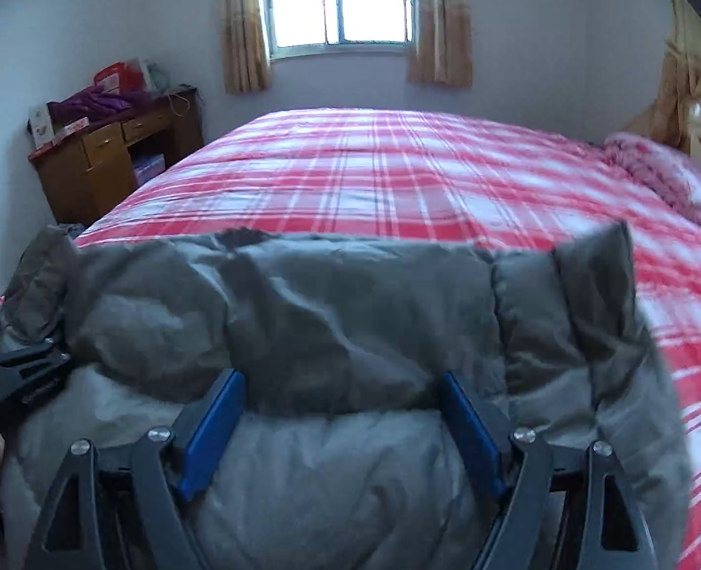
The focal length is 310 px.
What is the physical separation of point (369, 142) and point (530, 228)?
1.327 ft

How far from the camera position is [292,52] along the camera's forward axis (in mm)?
1556

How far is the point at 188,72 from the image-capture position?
1.563 m

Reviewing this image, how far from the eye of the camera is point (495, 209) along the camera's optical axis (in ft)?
1.144

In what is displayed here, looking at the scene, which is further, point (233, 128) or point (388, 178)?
point (233, 128)

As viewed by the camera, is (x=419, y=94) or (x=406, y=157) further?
(x=419, y=94)

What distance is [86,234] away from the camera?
1.202 ft

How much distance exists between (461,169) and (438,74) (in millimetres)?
1458

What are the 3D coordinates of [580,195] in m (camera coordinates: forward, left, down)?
(0.418, -0.422, -0.165)

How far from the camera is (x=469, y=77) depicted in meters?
1.432

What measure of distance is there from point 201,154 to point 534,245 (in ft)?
2.389

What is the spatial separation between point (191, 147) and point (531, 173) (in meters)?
2.106

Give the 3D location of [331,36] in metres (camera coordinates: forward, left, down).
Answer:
(1.487, 0.102, -1.629)

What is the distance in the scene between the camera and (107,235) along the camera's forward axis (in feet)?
1.107

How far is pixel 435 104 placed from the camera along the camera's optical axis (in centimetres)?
163.8

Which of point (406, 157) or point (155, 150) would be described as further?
point (155, 150)

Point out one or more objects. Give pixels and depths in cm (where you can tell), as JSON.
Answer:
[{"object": "bed", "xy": [397, 167], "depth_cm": 46.0}, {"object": "pink quilt", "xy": [669, 183]}, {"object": "jacket", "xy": [348, 302]}]

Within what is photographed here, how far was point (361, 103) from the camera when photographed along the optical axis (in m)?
1.712
